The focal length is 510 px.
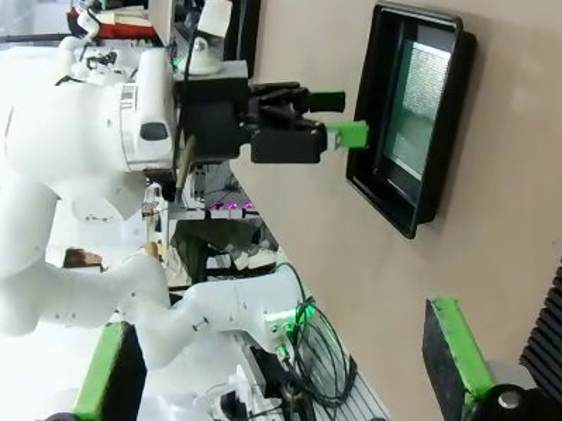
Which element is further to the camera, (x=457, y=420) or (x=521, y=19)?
(x=521, y=19)

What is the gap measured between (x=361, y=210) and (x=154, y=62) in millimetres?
283

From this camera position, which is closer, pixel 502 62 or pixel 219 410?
pixel 502 62

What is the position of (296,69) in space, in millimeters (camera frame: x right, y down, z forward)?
(22, -207, 731)

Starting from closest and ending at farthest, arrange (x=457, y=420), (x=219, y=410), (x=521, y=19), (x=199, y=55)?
(x=457, y=420) < (x=521, y=19) < (x=199, y=55) < (x=219, y=410)

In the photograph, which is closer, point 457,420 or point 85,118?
point 457,420

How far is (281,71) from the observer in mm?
791

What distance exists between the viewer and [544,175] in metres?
0.315

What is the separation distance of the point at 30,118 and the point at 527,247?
43.1 centimetres

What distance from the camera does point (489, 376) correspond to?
104 millimetres

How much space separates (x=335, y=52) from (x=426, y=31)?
0.631ft

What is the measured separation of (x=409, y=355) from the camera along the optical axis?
0.485m

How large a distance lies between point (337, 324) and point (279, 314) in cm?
46.1

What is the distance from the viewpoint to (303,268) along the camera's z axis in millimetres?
739

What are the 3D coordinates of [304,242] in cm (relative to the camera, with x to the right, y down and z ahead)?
(3.4, 4.6, 72.8)

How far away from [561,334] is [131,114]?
37.1 cm

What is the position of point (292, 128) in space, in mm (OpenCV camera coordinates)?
(10, -71, 440)

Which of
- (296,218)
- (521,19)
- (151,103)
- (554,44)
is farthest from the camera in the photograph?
(296,218)

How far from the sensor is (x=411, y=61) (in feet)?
1.493

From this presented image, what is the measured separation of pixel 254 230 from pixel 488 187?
9.343 ft

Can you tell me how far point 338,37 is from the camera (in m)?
0.597

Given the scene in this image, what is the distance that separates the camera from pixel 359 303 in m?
0.579

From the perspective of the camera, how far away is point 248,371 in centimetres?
135.9
